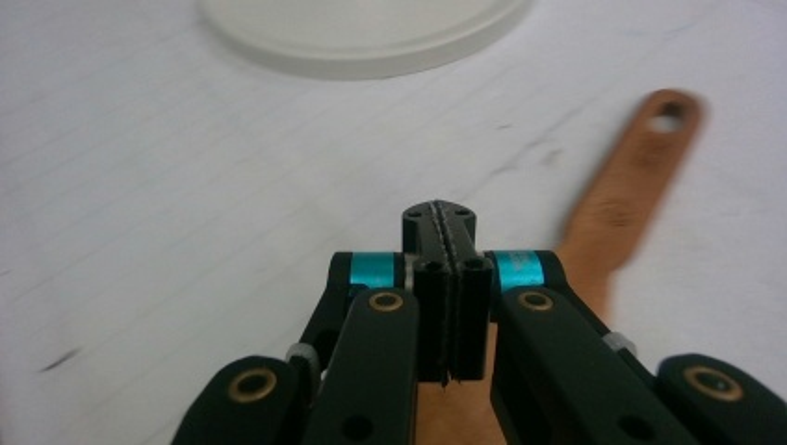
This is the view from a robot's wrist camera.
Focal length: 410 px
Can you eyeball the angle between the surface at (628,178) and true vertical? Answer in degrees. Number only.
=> 83
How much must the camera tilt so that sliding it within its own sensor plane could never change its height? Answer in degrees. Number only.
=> 33
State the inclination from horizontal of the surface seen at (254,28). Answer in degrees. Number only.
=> 0
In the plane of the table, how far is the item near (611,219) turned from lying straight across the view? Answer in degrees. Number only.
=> 53
